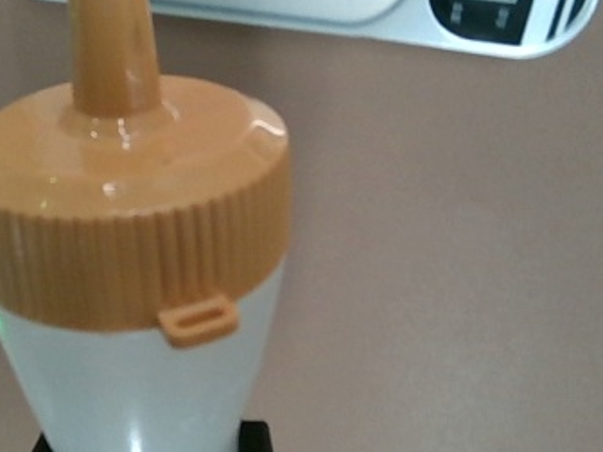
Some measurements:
Could you tell me how far apart the orange cap at (122,225) and the bottle at (140,440) really are, in millimetres?
37mm.
Could you tell me how far apart point (124,309) and point (47,370) really are, in millimetres?
18mm.
Could you tell me how far apart point (361,128) and point (4,191) really are, in millimetres?
211mm.
Could you tell me how far apart point (422,420) and point (523,433) really are, in millimetres?
47mm.
How far away from the viewer does the bottle at (140,440) sit, in millimetres?
98mm.
Report the depth value at point (124,309). Measure in millimetres.
84mm.
What's the z-distance of the orange cap at (122,225) from the camera, in millimetres?
78mm.
